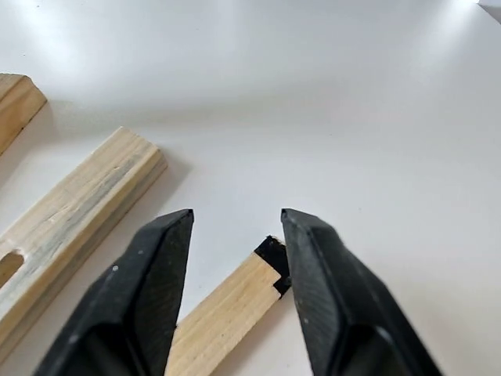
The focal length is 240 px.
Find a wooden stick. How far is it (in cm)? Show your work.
Position in the image: (59, 231)
Edge pixels: (28, 211), (85, 259)
Size in pixels = √((85 − 28)² + (259 − 211)²) = 75 px
Actual size ≈ 4.9 cm
Distance from the camera = focal length × actual size / size in pixels = 240 × 4.9 / 75 = 15.7 cm
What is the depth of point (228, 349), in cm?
11.4
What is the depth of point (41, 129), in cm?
20.3
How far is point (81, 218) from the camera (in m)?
0.148
